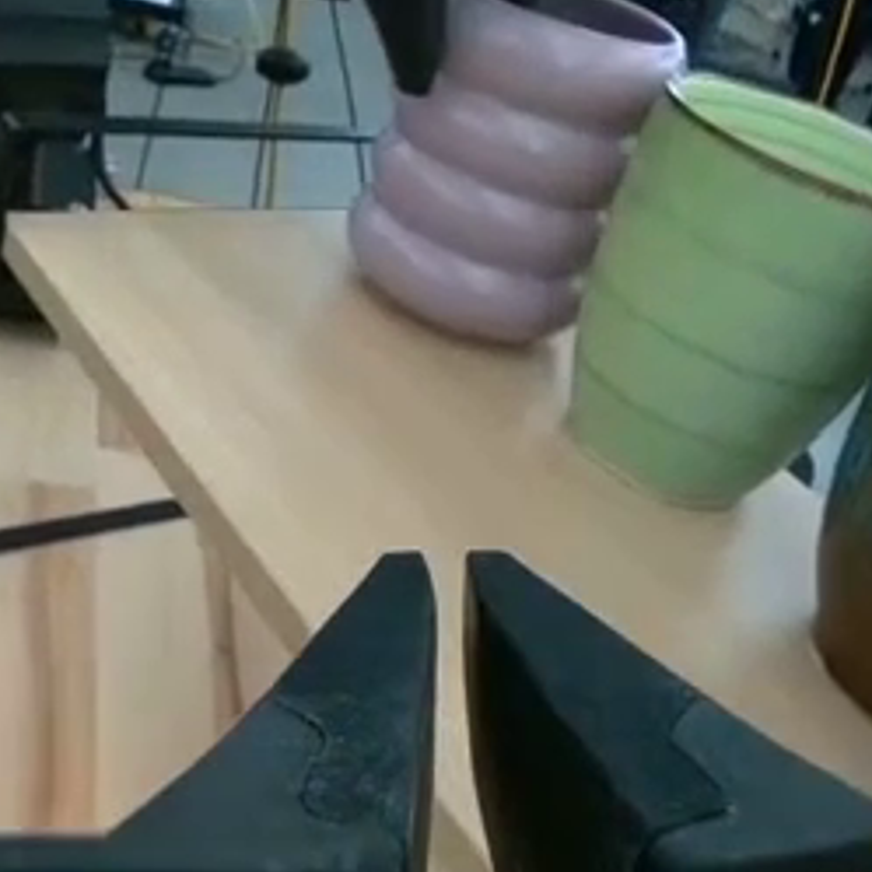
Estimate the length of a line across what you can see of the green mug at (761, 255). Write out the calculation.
True size ≈ 12.1 cm
Edges: (642, 482), (836, 113)
Apparent size = √((836 − 642)² + (482 − 113)²) = 417 px
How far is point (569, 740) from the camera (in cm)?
6.9
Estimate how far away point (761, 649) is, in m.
0.284
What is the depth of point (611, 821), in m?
0.063
